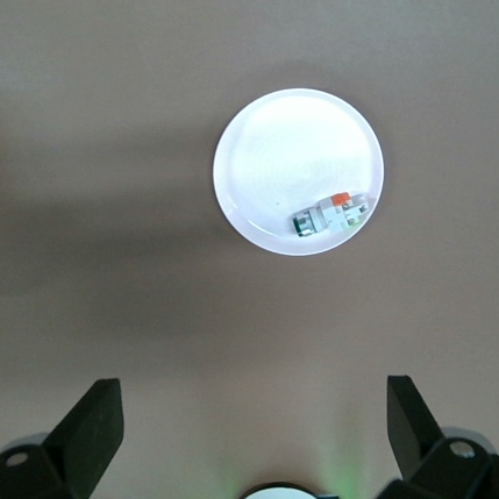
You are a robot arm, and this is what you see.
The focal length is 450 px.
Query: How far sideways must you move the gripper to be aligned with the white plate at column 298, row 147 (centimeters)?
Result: Right 2.9 cm.
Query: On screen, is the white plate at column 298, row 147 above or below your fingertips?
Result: Above.
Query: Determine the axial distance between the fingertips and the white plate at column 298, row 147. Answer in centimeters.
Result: 34.4 cm.
